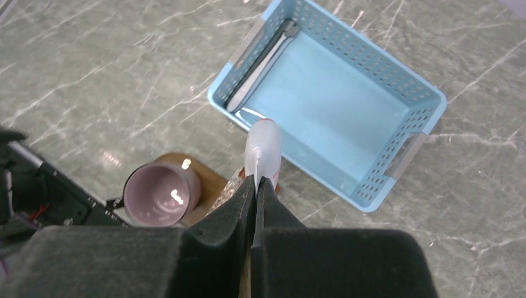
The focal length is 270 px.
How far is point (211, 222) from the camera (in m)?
0.08
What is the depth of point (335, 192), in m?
0.38
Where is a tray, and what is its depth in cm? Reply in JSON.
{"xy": [355, 108], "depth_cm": 47.0}
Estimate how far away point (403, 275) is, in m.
0.03
